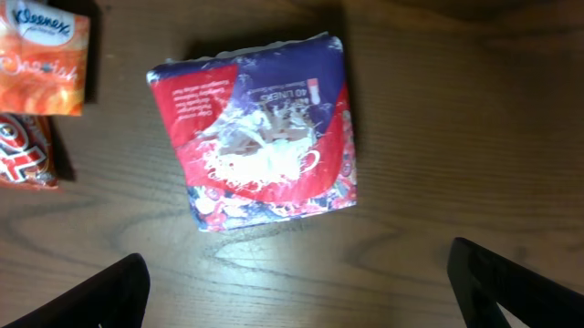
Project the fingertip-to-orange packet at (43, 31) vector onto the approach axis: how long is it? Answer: About 14.1 cm.
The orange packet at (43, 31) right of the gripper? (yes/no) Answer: No.
